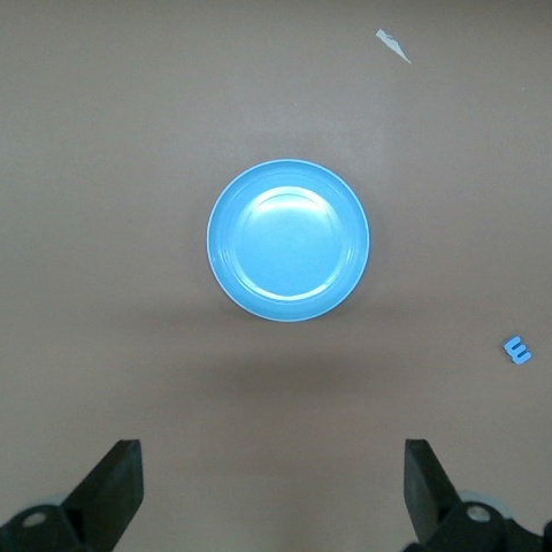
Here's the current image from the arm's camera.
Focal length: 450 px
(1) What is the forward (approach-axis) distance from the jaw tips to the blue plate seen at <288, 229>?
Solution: About 15.9 in.
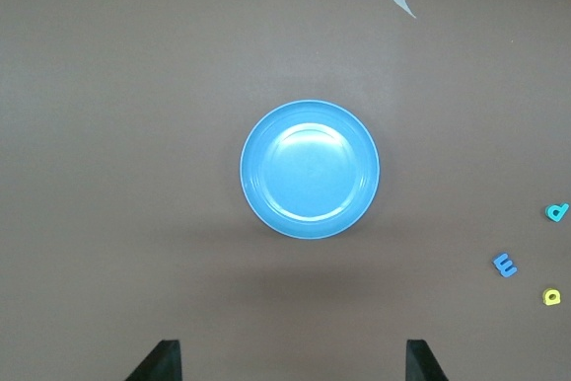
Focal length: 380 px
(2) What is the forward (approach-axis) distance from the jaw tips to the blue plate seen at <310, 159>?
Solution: About 15.9 in.
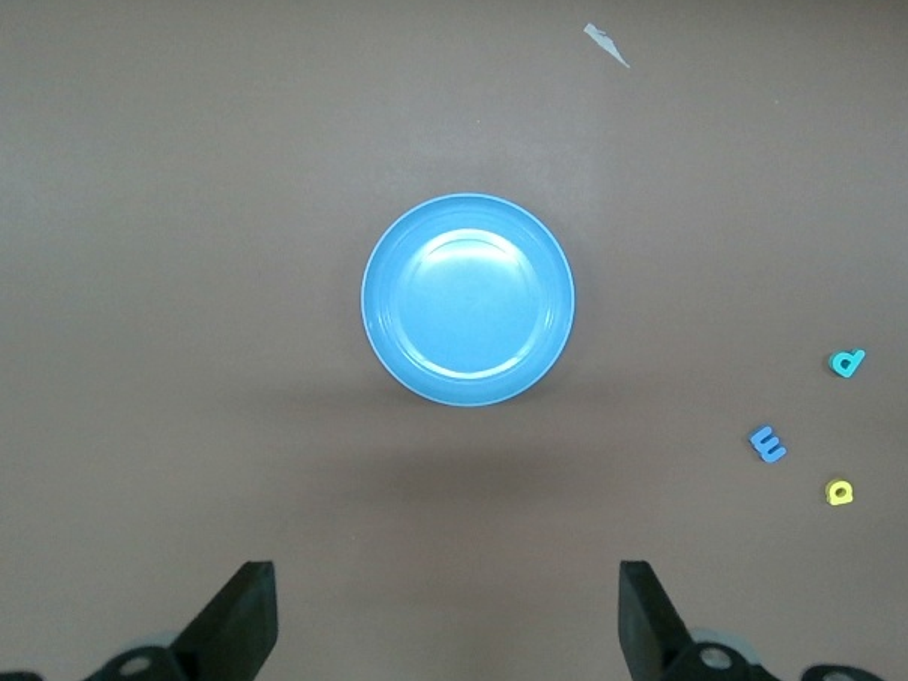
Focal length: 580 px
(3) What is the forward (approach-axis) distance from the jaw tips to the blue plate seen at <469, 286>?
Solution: About 15.8 in.
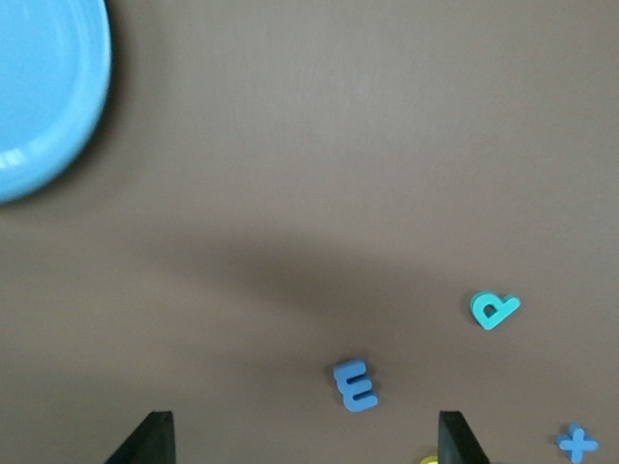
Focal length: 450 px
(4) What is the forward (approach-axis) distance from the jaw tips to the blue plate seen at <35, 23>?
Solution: About 4.8 in.
